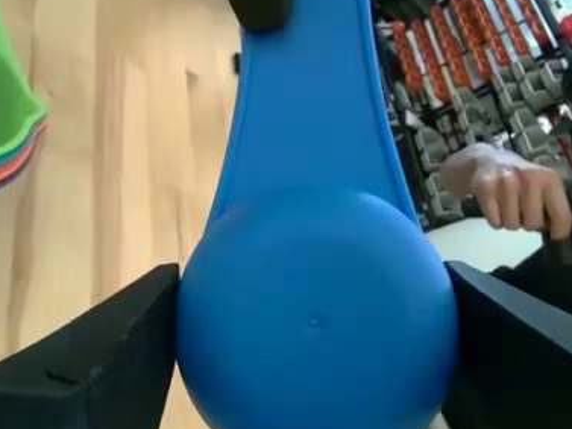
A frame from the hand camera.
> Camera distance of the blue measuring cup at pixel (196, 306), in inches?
The camera is 3.5 in from the blue measuring cup at pixel (196, 306).
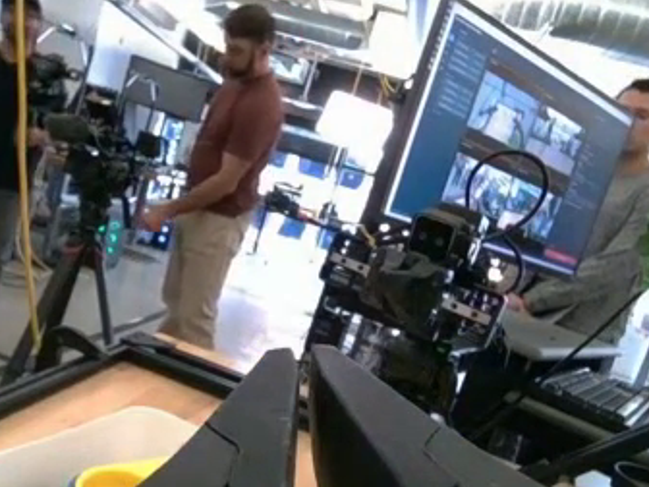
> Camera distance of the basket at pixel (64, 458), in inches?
The camera is 15.9 in from the basket at pixel (64, 458).
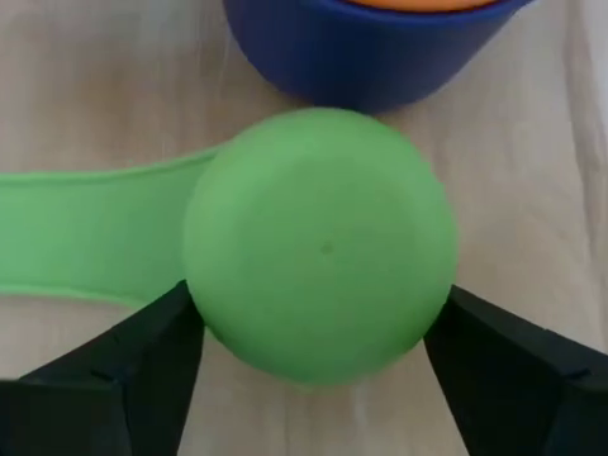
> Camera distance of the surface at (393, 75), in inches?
The camera is 3.8 in from the surface at (393, 75).
